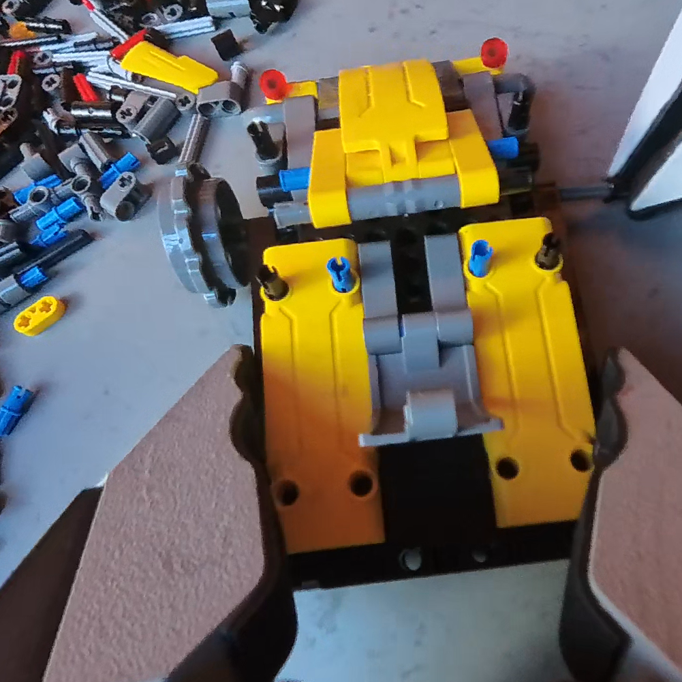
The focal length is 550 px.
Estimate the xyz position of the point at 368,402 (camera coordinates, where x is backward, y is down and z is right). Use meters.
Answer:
(-0.121, 0.014, 0.007)

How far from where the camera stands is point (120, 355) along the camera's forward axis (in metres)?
0.19

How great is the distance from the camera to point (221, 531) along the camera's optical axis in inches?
3.21

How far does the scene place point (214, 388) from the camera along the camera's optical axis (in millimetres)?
117

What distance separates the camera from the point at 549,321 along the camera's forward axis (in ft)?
0.40

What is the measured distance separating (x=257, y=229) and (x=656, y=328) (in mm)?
115

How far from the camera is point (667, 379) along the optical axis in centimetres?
13.8

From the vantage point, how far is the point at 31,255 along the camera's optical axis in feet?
0.69

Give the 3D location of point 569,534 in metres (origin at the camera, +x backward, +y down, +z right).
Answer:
(-0.107, 0.041, 0.049)

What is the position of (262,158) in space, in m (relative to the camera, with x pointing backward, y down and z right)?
(-0.154, -0.046, -0.019)

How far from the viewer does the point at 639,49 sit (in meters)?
0.18

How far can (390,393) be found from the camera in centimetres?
12.1

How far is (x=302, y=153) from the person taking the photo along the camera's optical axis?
150 millimetres
